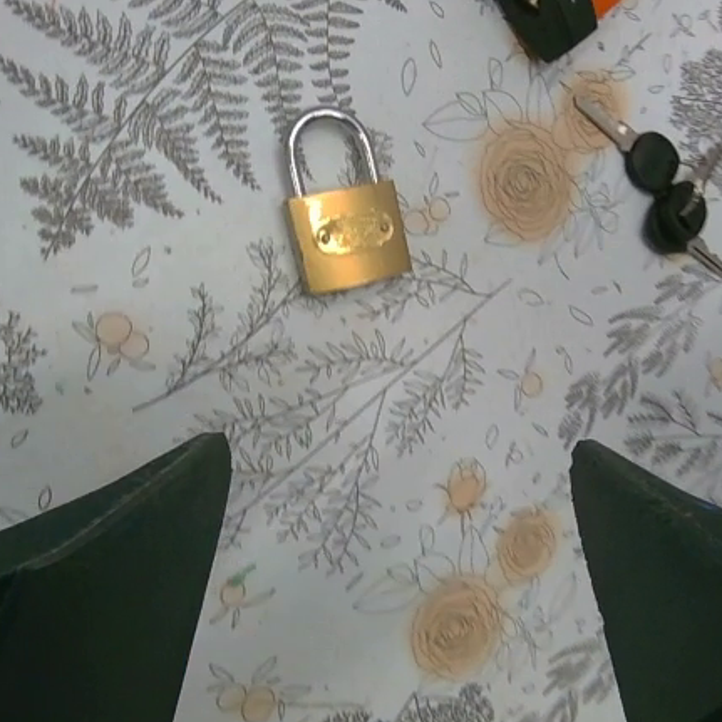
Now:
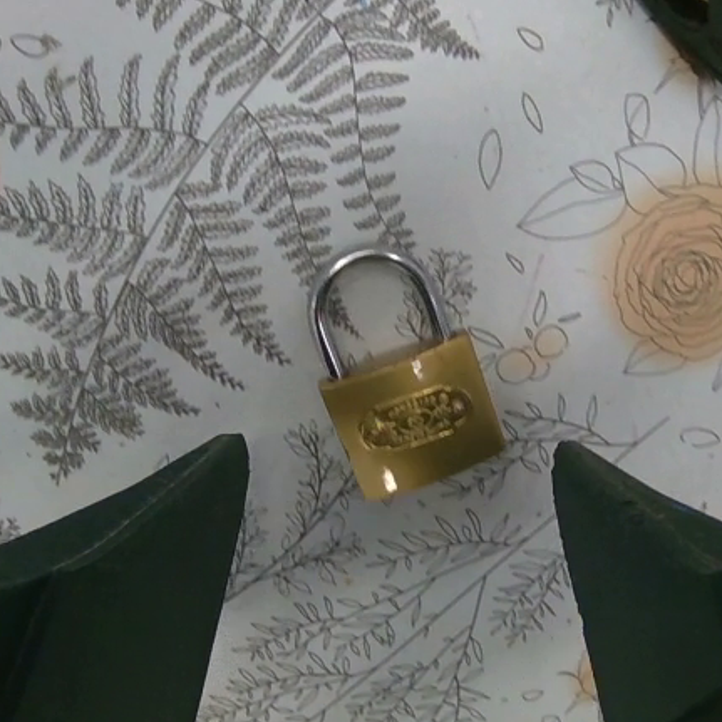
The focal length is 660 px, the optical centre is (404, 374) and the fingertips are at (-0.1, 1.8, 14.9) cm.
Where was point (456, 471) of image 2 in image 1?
[378, 283]
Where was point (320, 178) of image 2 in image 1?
[298, 61]
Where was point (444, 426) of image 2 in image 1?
[374, 240]
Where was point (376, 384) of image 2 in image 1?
[328, 202]
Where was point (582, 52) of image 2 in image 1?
[465, 25]
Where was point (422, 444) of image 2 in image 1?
[358, 251]
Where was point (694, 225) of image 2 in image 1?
[527, 149]
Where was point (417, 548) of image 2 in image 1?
[337, 358]
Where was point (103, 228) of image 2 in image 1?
[133, 56]
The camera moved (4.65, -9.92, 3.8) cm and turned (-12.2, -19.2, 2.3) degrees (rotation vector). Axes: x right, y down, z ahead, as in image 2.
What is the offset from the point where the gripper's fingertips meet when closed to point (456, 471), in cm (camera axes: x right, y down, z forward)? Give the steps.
Same point in image 1: (378, 283)
Lens distortion: small
Without the rotation = (378, 283) rotated by (12.2, 19.2, -2.3) degrees = (604, 121)
Parallax in y = 121 - 471 = -350 px
Pixels from centre = 121 - 374 = -253 px
Depth = (focal length · move down - pixels from centre · move ahead) / parallax = (660 · (-9.92) - (-253) · 3.8) / (-350) = (-6547.2 - (-961.4)) / (-350) = -5585.8 / (-350) = 16.0 cm
Right of the camera = (x - centre x) · depth / focal length = (456 - 404) · 16.0 / 660 = 1.3 cm
Down from the camera = (y - centre y) · depth / focal length = (471 - 374) · 16.0 / 660 = 2.4 cm
Offset = (right, down, depth) - fingertips = (1.3, 2.4, 16.0) - (-0.1, 1.8, 14.9) = (1.4, 0.6, 1.1) cm
Would closing now pinch that exact spot? maybe
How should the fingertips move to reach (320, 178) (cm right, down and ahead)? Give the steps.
Same point in image 1: (298, 61)
Lens distortion: small
Without the rotation = (298, 61) rotated by (12.2, 19.2, -2.3) degrees = (505, -133)
Parallax in y = -133 - 178 = -311 px
Pixels from centre = -133 - 374 = -507 px
Depth = (focal length · move down - pixels from centre · move ahead) / parallax = (660 · (-9.92) - (-507) · 3.8) / (-311) = (-6547.2 - (-1926.6)) / (-311) = -4620.6 / (-311) = 14.9 cm
Right of the camera = (x - centre x) · depth / focal length = (320 - 404) · 14.9 / 660 = -1.9 cm
Down from the camera = (y - centre y) · depth / focal length = (178 - 374) · 14.9 / 660 = -4.4 cm
Offset = (right, down, depth) - fingertips = (-1.9, -4.4, 14.9) - (-0.1, 1.8, 14.9) = (-1.8, -6.2, 0.0) cm
Would closing now pinch that exact spot? no
